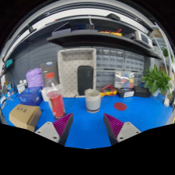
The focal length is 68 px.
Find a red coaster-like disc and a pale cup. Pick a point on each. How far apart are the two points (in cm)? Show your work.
Red coaster-like disc: pixel (120, 105), depth ≈ 40.5 cm
Pale cup: pixel (93, 100), depth ≈ 33.7 cm
Difference across the image ≈ 19.9 cm
Depth difference = 40.5 - 33.7 = 6.8 cm
Distance = √(difference across the image² + depth difference²) = √(19.9² + 6.8²) = 21.0 cm
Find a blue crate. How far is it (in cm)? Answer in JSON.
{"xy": [31, 96], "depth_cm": 34.1}
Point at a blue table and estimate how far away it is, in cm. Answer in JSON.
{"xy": [133, 115], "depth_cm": 30.3}
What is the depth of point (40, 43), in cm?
55.1
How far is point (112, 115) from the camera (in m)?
0.331
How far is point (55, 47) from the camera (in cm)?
59.4
